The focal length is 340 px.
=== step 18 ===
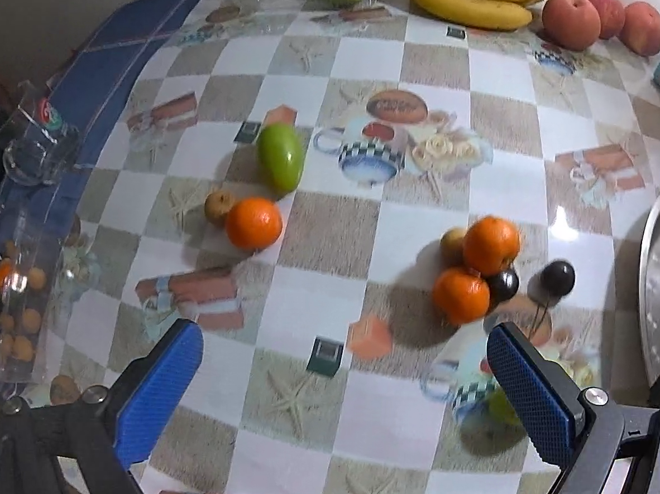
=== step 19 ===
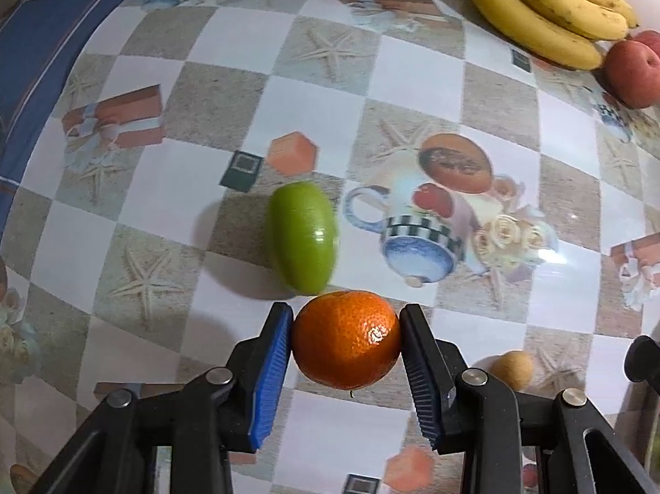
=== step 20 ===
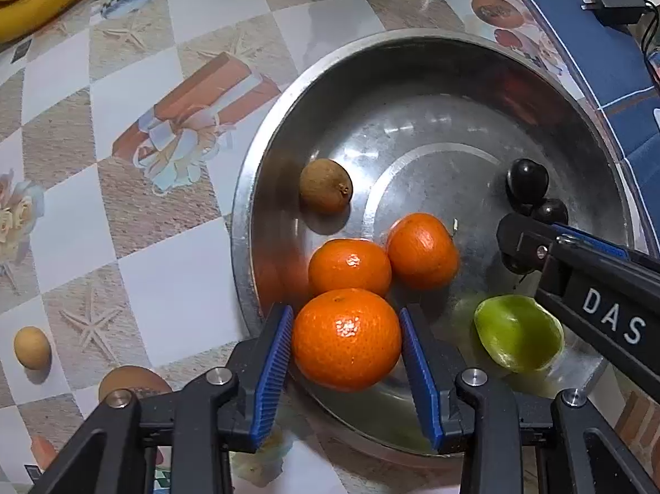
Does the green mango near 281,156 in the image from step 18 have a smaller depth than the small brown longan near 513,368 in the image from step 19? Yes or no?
no

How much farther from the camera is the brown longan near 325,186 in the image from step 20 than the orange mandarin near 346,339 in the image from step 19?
0.054 m

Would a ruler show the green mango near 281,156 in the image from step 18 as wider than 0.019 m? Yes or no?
yes

